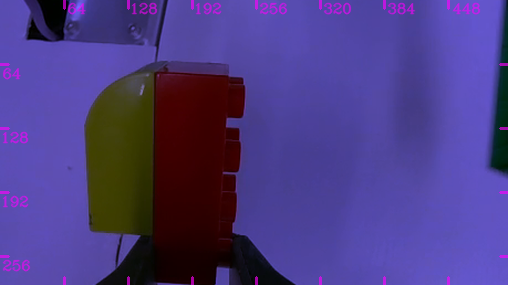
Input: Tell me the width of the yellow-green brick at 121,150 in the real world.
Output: Around 0.019m
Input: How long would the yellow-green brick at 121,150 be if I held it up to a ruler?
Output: Around 0.045m
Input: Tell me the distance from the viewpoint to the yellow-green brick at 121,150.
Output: Around 0.120m
